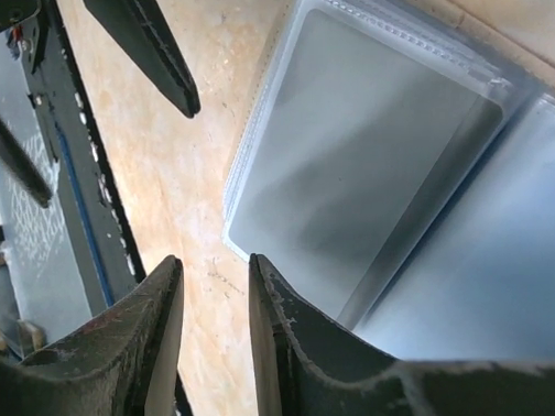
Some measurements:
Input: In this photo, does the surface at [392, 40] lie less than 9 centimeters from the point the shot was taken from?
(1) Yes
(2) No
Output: (2) No
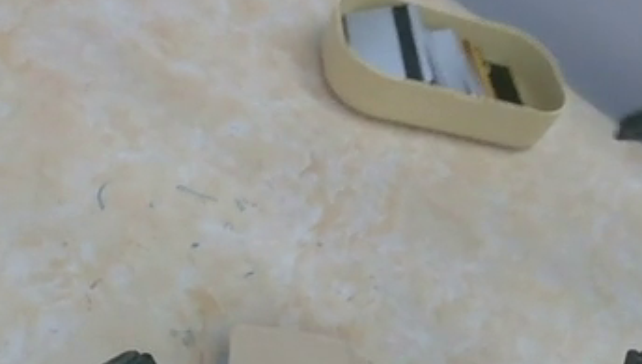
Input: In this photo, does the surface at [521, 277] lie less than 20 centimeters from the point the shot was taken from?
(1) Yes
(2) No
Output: (2) No
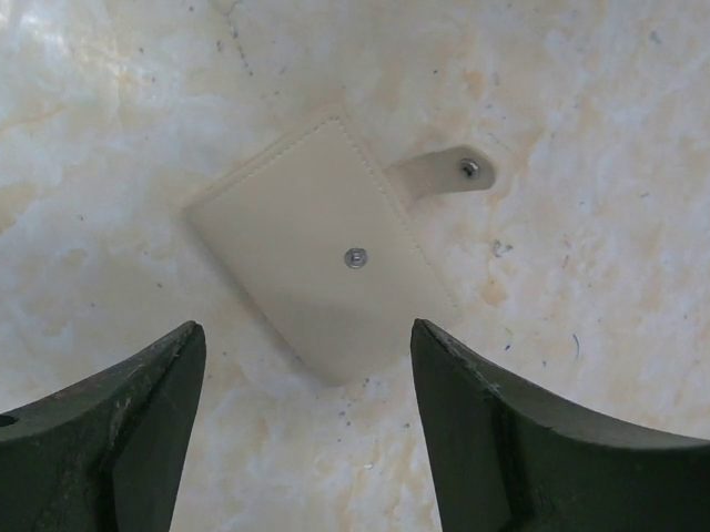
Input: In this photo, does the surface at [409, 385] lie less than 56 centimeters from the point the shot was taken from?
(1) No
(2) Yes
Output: (2) Yes
